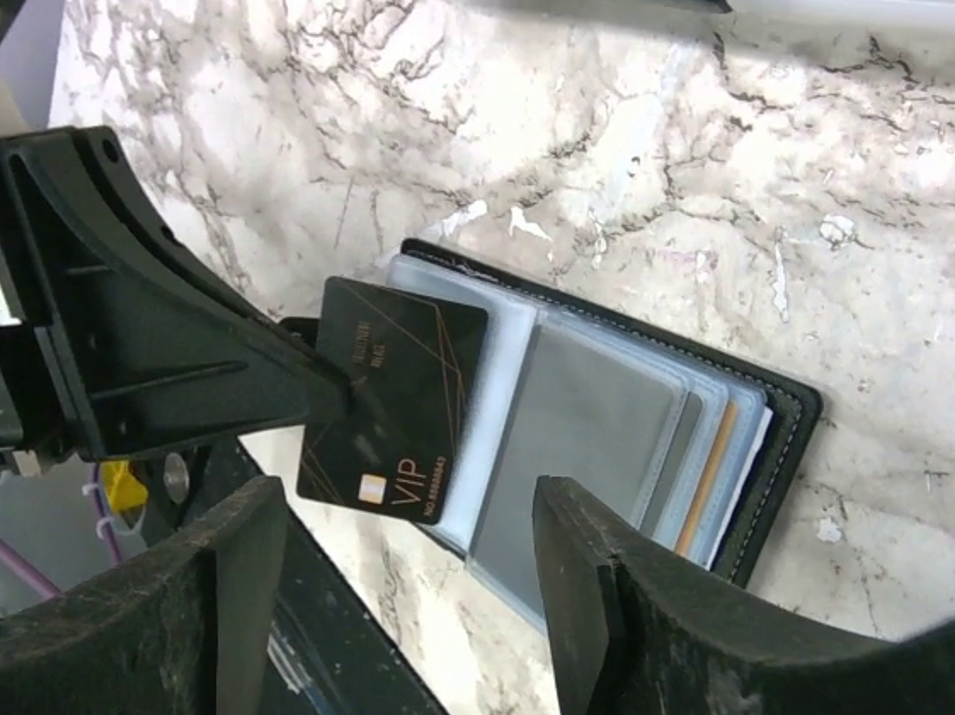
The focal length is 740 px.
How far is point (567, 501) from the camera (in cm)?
12.7
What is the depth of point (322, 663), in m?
0.346
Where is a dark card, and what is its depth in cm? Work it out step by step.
Pixel: (400, 339)
Edge pixels: (362, 509), (408, 294)
Size in the image = sqrt((408 - 362)^2 + (509 - 294)^2) = 220 px
Actual size ≈ 8.0 cm
Depth = focal length * actual size / size in the image = 740 * 8.0 / 220 = 26.9 cm
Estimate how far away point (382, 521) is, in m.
0.307
